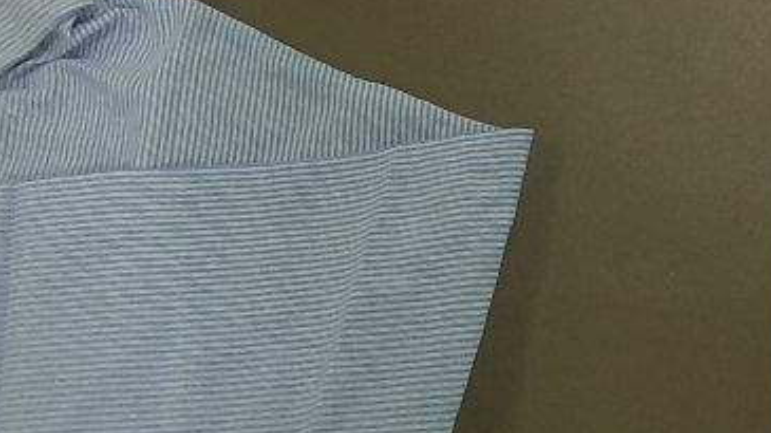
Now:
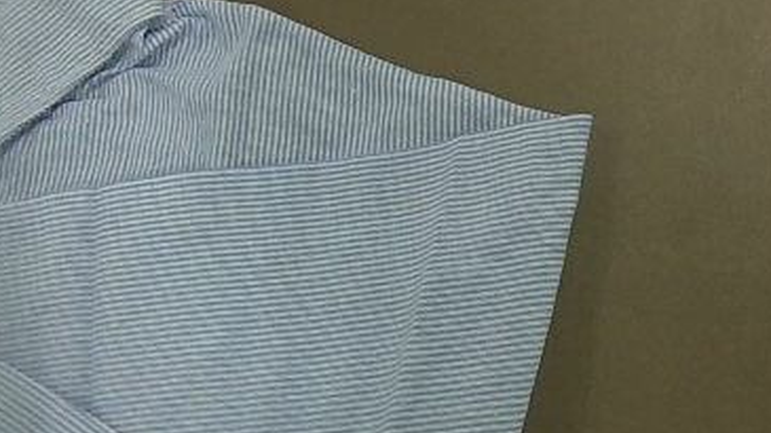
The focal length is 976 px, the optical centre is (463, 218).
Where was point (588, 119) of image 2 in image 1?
[529, 134]
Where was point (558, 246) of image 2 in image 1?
[491, 264]
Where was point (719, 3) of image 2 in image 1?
[669, 19]
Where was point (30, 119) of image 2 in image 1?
out of view
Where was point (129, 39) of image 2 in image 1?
[57, 28]
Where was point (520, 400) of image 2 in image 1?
[445, 423]
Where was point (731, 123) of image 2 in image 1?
[675, 144]
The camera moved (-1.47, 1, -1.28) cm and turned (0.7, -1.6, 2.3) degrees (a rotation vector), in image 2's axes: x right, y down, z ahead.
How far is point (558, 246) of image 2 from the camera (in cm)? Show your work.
Match in image 1: (491, 264)
Lens distortion: small
Corrected for the turn = (491, 264) rotated by (-0.7, 1.6, -2.3) degrees = (520, 274)
Parallax in x = 520 − 558 = -38 px
Pixels from centre = 520 − 463 = 57 px
Depth = (focal length × move right − pixels from centre × move ahead) ÷ parallax = (976 × (-1.47) − 57 × (-1.28)) ÷ (-38) = (-1434.72 − (-72.96)) ÷ (-38) = -1361.76 ÷ (-38) = 35.8 cm
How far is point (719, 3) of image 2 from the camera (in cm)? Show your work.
Match in image 1: (669, 19)
Lens distortion: small
Corrected for the turn = (669, 19) rotated by (-0.7, 1.6, -2.3) degrees = (689, 22)
Parallax in x = 689 − 719 = -30 px
Pixels from centre = 689 − 463 = 226 px
Depth = (focal length × move right − pixels from centre × move ahead) ÷ parallax = (976 × (-1.47) − 226 × (-1.28)) ÷ (-30) = (-1434.72 − (-289.28)) ÷ (-30) = -1145.44 ÷ (-30) = 38.2 cm
